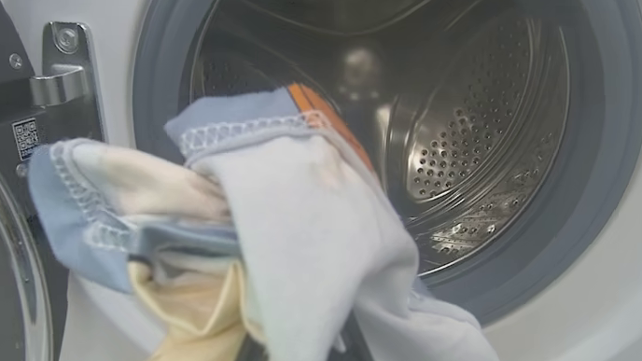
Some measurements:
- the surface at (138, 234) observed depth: 10 centimetres
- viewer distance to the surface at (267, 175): 9 centimetres
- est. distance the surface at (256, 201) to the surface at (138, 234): 3 centimetres
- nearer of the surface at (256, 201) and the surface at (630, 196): the surface at (256, 201)
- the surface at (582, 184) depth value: 31 centimetres
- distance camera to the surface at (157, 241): 10 centimetres
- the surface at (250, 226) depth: 8 centimetres
